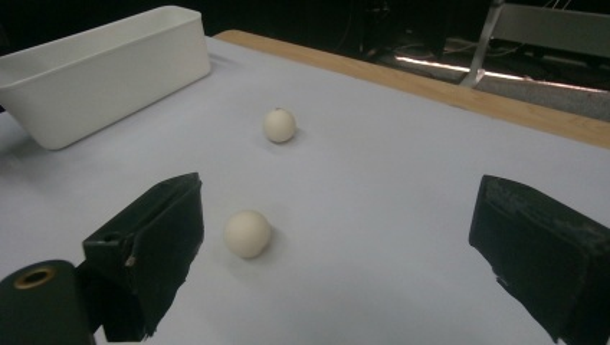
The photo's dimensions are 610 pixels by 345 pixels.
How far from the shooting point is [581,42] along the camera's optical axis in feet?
4.413

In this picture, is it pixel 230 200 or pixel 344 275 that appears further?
pixel 230 200

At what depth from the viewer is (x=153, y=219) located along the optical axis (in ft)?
0.226

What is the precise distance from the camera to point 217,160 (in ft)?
1.210

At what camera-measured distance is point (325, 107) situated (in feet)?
1.445

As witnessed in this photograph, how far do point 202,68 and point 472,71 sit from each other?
1565 millimetres

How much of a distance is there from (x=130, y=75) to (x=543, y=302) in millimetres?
481

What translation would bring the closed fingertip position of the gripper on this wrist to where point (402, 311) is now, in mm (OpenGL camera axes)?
(64, -98, -120)

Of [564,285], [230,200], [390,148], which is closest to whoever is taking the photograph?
[564,285]

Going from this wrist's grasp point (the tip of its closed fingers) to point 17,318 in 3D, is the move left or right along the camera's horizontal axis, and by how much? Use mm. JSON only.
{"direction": "left", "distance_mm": 54}

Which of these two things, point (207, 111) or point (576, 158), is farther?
point (207, 111)

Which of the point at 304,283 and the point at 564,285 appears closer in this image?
the point at 564,285

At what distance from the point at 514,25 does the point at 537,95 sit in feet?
1.229

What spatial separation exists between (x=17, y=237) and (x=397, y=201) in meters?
0.371

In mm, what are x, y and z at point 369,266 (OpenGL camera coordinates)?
(54, -79, -261)

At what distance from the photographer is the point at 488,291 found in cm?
24.0

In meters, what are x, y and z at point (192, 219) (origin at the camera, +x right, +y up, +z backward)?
(-0.030, -0.013, -0.084)

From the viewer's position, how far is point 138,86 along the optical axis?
435mm

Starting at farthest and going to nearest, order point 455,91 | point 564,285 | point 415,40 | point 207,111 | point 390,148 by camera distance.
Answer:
point 415,40, point 455,91, point 207,111, point 390,148, point 564,285

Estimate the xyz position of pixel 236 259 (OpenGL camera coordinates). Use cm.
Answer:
(-5.9, -7.6, -27.2)

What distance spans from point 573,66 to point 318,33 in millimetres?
1384

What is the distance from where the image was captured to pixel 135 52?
0.413 m

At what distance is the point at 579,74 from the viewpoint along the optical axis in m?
1.626

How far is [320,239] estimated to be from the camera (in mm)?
282

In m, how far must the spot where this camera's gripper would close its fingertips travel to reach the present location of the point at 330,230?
0.183

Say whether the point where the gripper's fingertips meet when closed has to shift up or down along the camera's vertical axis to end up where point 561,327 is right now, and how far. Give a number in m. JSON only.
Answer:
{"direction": "down", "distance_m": 0.025}

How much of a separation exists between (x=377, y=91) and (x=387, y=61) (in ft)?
5.200
